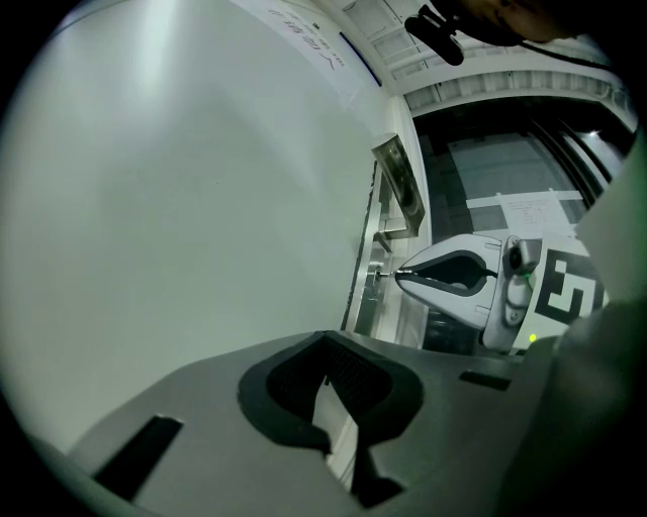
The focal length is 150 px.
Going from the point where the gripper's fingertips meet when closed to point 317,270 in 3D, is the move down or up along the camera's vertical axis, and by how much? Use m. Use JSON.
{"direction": "up", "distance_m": 0.043}

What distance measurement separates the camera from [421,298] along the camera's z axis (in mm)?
140

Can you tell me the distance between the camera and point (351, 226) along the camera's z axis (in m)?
0.17

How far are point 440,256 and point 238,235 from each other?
0.19 meters

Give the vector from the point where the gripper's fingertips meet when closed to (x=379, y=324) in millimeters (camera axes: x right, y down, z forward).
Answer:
(70, 38, 82)

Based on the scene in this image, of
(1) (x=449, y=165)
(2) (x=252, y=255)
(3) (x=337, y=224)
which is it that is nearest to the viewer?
(2) (x=252, y=255)

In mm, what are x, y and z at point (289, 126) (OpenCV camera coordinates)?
(-29, -115, 107)

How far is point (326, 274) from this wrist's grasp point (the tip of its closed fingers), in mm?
47

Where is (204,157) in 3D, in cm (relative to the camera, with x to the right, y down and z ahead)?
(-6.7, -5.8, 6.4)

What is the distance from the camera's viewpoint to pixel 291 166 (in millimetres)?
110

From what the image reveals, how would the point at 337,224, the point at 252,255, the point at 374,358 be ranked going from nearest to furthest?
the point at 374,358 → the point at 252,255 → the point at 337,224

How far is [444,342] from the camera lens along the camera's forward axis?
35.4cm

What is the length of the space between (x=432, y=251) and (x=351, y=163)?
0.15 metres

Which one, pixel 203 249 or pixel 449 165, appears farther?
pixel 449 165

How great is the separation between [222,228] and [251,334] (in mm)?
66

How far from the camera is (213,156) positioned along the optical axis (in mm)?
68

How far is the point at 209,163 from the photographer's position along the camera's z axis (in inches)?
2.63

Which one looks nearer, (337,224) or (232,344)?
(232,344)

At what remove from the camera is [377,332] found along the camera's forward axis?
0.622ft

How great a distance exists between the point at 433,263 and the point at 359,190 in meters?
0.13

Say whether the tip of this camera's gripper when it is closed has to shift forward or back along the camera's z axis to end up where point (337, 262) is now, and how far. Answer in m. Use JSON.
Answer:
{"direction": "forward", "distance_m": 0.038}

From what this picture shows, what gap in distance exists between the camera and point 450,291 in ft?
0.40

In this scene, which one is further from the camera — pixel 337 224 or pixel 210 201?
pixel 337 224

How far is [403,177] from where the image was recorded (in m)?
0.12

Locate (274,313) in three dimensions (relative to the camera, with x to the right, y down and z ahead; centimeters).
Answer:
(-3.3, 3.7, 9.7)

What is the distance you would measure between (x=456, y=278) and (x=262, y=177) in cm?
22.0

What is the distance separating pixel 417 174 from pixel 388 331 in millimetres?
385
